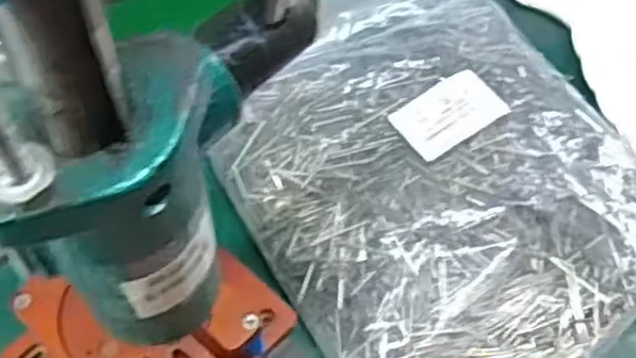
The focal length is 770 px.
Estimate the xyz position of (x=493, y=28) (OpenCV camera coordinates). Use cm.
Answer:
(11.5, -9.9, 50.7)

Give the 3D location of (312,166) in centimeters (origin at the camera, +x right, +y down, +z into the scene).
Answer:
(-0.3, -0.7, 44.9)

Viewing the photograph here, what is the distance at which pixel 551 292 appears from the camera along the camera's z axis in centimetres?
42.8

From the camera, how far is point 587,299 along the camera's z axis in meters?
0.427

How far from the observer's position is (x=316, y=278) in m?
0.427

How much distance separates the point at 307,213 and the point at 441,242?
0.252 ft

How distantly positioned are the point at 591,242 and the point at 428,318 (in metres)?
0.102

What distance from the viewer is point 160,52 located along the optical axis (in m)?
0.194

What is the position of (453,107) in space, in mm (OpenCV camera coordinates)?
(78, -41, 443)

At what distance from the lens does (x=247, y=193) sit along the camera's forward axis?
1.486ft

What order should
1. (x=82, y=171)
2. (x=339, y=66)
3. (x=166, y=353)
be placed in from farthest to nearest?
1. (x=339, y=66)
2. (x=166, y=353)
3. (x=82, y=171)

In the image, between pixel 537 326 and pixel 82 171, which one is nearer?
pixel 82 171

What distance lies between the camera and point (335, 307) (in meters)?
0.422

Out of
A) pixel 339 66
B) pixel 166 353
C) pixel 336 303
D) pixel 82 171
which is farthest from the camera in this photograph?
pixel 339 66

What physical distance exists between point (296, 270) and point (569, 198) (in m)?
0.158

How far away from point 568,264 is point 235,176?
197 mm

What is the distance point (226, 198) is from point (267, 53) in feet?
0.758

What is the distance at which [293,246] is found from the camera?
1.423ft

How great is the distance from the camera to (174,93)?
18.8 centimetres

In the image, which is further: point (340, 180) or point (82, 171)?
point (340, 180)

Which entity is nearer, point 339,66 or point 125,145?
point 125,145

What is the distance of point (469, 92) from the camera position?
0.448 meters

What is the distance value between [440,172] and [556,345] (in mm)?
113
